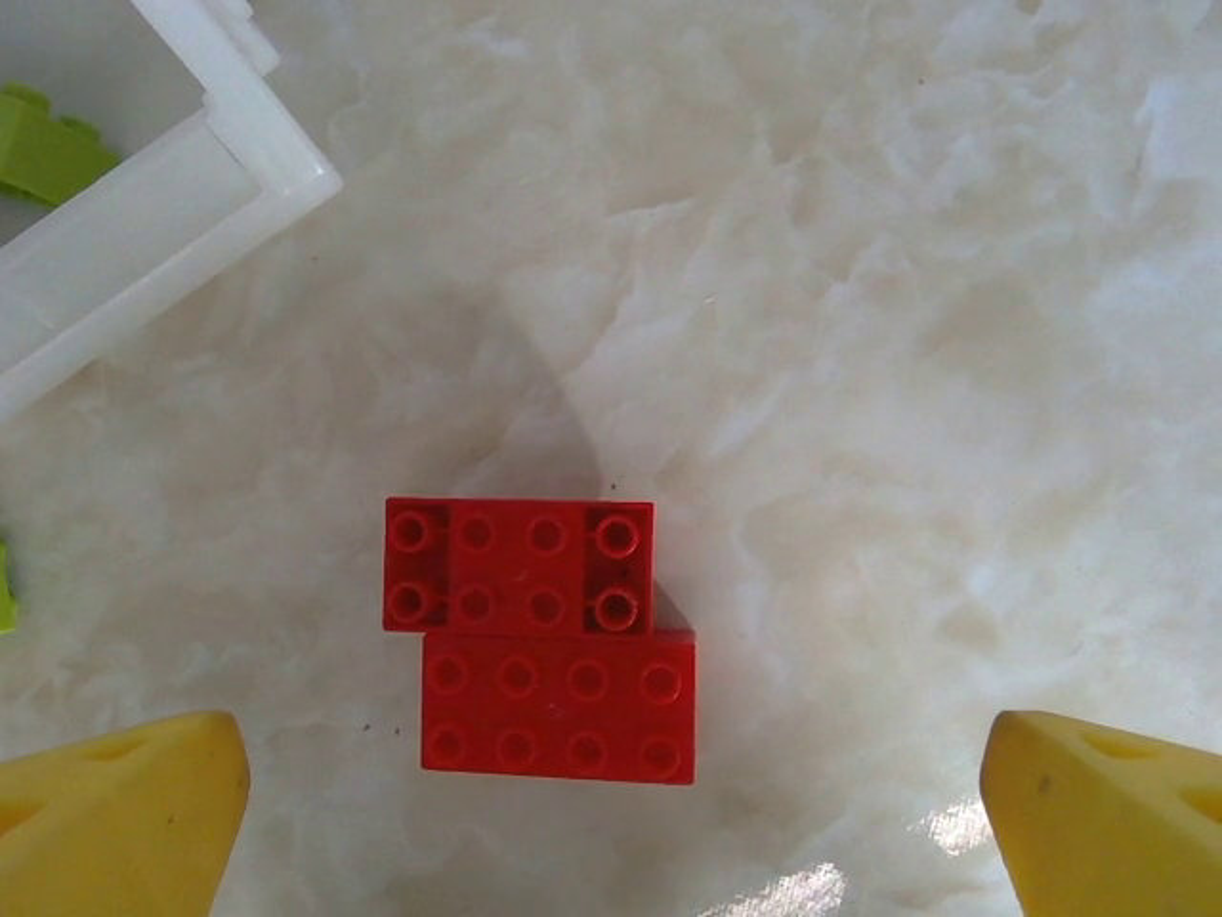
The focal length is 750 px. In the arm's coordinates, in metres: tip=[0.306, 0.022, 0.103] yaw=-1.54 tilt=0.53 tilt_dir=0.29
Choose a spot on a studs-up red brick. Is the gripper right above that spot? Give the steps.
Studs-up red brick: at (554, 679)
Where the gripper would land: (662, 644)
Error right in the picture ≈ -0.024 m
Error up in the picture ≈ -0.007 m
Picture right, in the arm's axes = (cos(yaw), sin(yaw)) = (cos(-1.54), sin(-1.54)) = (0.031, -1.000)
Picture up, in the arm's axes = (-sin(yaw), cos(yaw)) = (1.000, 0.031)
Move = error right * picture right + error up * picture up = -0.024 * (0.031, -1.000) + (-0.007) * (1.000, 0.031) = (-0.008, 0.024) m
Target = tip + move = (0.306, 0.022) + (-0.008, 0.024) = (0.298, 0.046) m
Distance to move = sqrt((-0.008)^2 + 0.024^2) = 0.025 m
Lined up (within 0.02 m)? 0.025 >= 0.02, so no
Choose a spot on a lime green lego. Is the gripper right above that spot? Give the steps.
Lime green lego: at (52, 161)
Where the gripper would land: (662, 644)
Error right in the picture ≈ -0.153 m
Error up in the picture ≈ 0.118 m
Picture right, in the arm's axes = (cos(yaw), sin(yaw)) = (cos(-1.54), sin(-1.54)) = (0.031, -1.000)
Picture up, in the arm's axes = (-sin(yaw), cos(yaw)) = (1.000, 0.031)
Move = error right * picture right + error up * picture up = -0.153 * (0.031, -1.000) + 0.118 * (1.000, 0.031) = (0.113, 0.157) m
Target = tip + move = (0.306, 0.022) + (0.113, 0.157) = (0.419, 0.179) m
Distance to move = sqrt(0.113^2 + 0.157^2) = 0.193 m
Lined up (within 0.02 m)? 0.193 >= 0.02, so no
